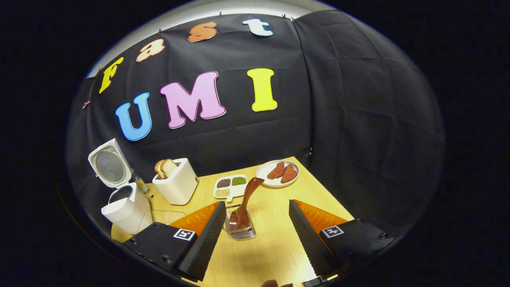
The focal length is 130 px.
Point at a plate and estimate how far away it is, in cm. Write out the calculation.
Position in the image: (267, 169)
Edge pixels: (255, 173), (299, 173)
Span in pixels = 299 - 255 = 44 px
Physical span ≈ 19.5 cm
Distance from the camera = focal length × physical span / span in pixels = 130 × 19.5 / 44 = 57.6 cm
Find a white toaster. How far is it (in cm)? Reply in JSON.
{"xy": [177, 183], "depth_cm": 43.4}
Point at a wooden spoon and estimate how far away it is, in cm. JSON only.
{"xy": [247, 199], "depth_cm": 29.5}
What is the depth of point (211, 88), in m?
0.624
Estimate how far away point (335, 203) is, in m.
0.325
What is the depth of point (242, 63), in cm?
61.1
